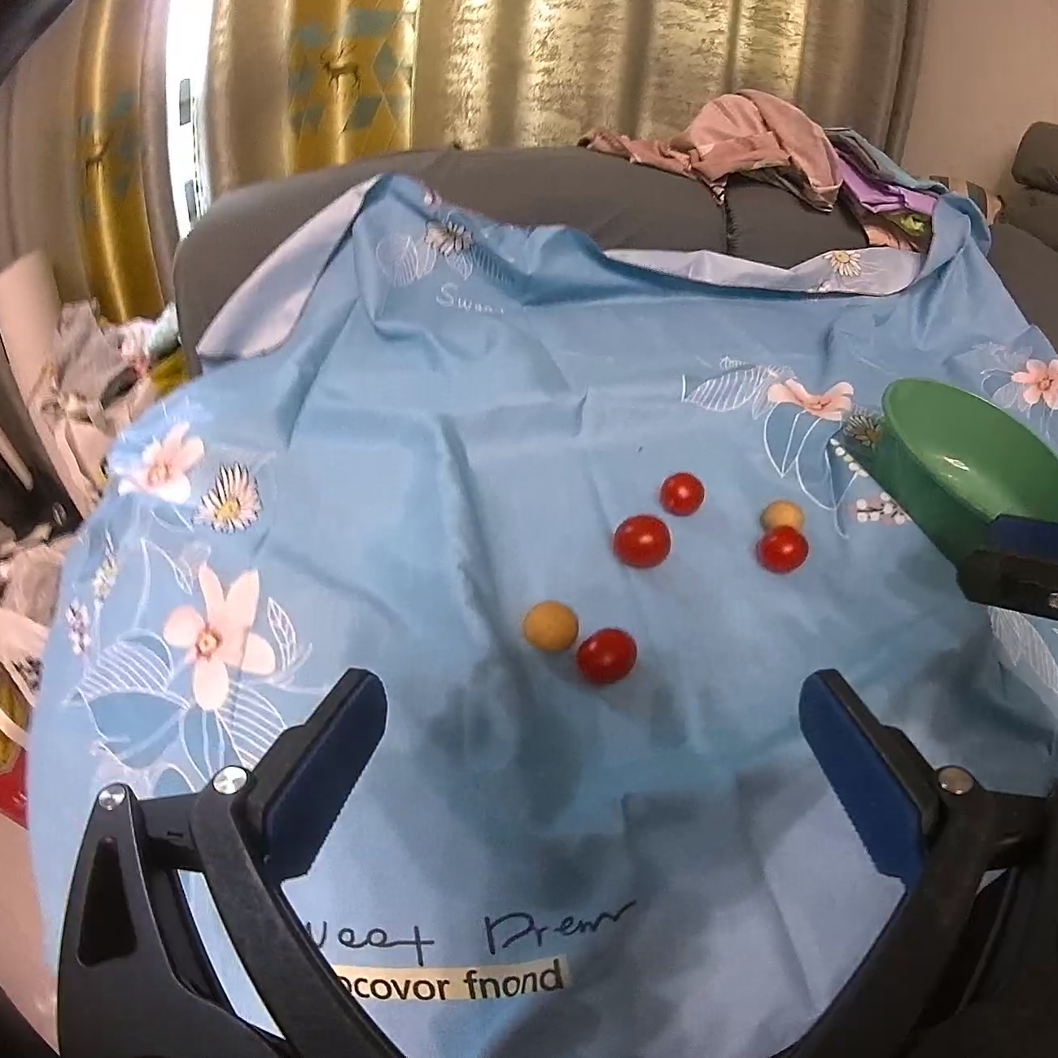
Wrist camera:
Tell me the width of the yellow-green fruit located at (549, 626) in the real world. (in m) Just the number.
0.027
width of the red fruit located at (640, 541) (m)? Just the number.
0.032
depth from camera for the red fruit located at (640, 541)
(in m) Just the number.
0.273
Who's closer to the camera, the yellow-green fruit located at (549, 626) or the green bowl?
yellow-green fruit
